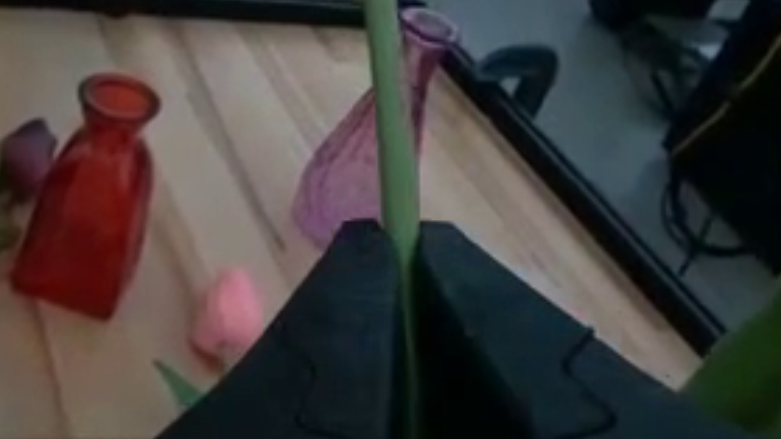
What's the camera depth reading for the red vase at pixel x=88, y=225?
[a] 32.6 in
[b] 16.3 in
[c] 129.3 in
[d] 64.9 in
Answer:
b
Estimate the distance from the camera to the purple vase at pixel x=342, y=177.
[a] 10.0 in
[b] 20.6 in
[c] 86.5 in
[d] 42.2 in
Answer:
b
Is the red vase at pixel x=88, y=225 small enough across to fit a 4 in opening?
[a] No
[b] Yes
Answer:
b
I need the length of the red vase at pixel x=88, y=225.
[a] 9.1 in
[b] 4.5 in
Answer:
b
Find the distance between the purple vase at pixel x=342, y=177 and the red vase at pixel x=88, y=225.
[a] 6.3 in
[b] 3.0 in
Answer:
a
